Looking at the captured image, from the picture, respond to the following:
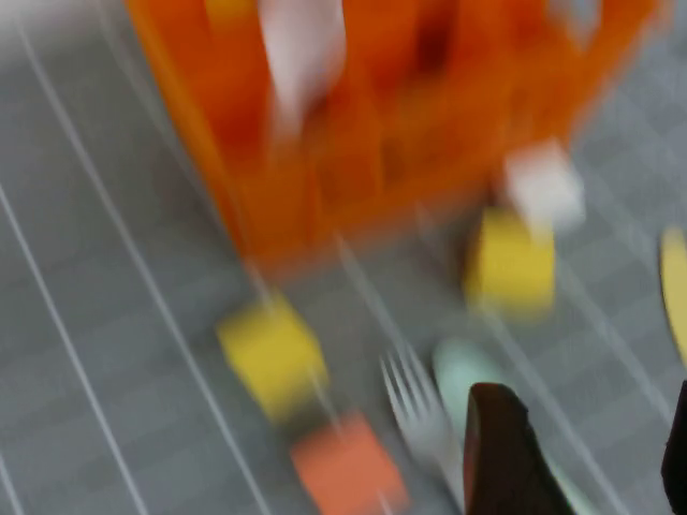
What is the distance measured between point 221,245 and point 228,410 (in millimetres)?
85

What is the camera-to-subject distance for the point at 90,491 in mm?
289

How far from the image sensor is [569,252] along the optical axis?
403 mm

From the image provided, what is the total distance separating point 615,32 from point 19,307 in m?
0.323

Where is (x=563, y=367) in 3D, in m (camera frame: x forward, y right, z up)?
(0.367, 0.125, -0.054)

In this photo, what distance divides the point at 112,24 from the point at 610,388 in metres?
0.357

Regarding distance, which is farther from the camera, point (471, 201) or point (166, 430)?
point (471, 201)

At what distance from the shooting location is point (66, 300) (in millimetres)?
318

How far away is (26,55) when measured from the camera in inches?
14.85

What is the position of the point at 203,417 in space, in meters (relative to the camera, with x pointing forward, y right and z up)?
(0.311, -0.065, -0.069)

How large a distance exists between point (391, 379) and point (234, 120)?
17.0 cm

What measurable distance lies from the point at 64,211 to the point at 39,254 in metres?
0.026

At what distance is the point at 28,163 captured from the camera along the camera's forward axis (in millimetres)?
347

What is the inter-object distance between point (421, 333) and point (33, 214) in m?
0.217

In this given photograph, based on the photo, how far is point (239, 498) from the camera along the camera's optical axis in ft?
0.996

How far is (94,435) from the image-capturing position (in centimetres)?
29.8

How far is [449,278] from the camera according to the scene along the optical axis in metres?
0.385

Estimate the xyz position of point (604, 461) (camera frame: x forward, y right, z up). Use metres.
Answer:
(0.349, 0.141, -0.101)

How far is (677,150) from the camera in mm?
439

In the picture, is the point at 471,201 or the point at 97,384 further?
the point at 471,201
